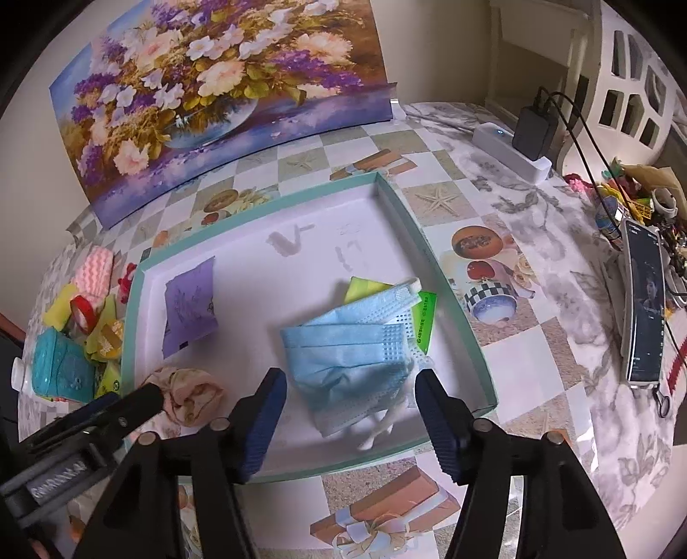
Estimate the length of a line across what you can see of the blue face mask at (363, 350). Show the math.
True size ≈ 6.8 cm
Endpoints: (346, 305), (386, 408)
Size in the image = √((386 - 346)² + (408 - 305)²) = 110 px
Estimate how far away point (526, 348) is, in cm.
17.2
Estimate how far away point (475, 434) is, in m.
0.068
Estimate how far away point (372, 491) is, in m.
0.145
